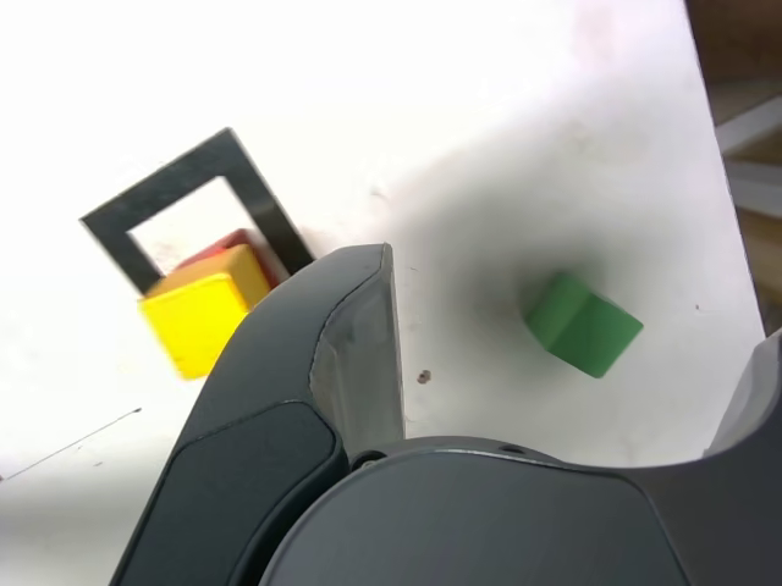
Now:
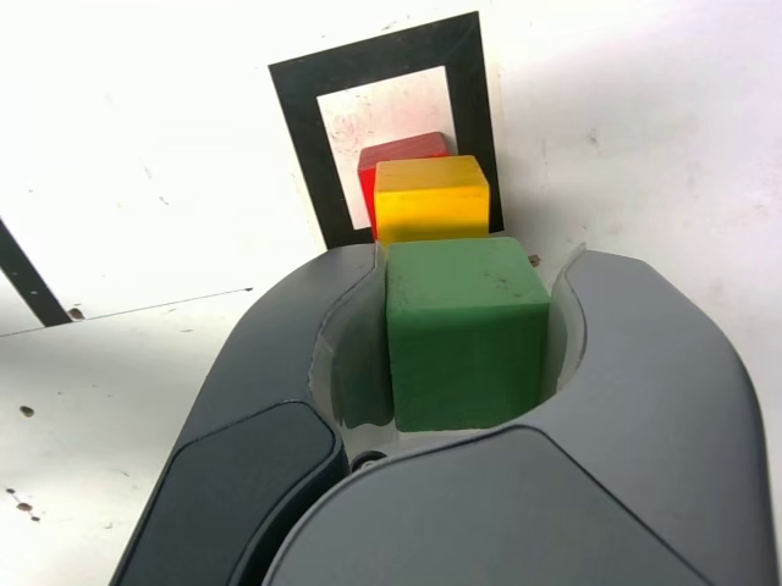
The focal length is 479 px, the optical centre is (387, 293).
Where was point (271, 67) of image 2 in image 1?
[84, 219]
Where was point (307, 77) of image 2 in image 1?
[114, 218]
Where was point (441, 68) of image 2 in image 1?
[218, 179]
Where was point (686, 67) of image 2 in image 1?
[423, 113]
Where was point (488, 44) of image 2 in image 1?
[248, 148]
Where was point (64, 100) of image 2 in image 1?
out of view
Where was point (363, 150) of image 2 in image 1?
[181, 263]
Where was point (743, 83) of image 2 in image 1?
[479, 111]
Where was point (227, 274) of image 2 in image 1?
[114, 402]
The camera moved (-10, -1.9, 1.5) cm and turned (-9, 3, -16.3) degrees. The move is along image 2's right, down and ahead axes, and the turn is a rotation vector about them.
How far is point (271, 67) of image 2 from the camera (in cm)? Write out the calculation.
In image 1: (84, 219)
Lens distortion: small
Without the rotation = (84, 219) rotated by (9, -3, 16.3) degrees = (78, 41)
Disparity in x = 78 − 271 = -193 px
Pixels from centre = 78 − 387 = -309 px
Depth = (focal length × move right − pixels from centre × move ahead) ÷ disparity = (479 × (-10) − (-309) × 1.5) ÷ (-193) = (-4790 − (-463.5)) ÷ (-193) = -4326.5 ÷ (-193) = 22.4 cm
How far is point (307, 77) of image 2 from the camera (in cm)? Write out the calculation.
In image 1: (114, 218)
Lens distortion: small
Without the rotation = (114, 218) rotated by (9, -3, 16.3) degrees = (111, 50)
Disparity in x = 111 − 307 = -196 px
Pixels from centre = 111 − 387 = -276 px
Depth = (focal length × move right − pixels from centre × move ahead) ÷ disparity = (479 × (-10) − (-276) × 1.5) ÷ (-196) = (-4790 − (-414)) ÷ (-196) = -4376 ÷ (-196) = 22.3 cm
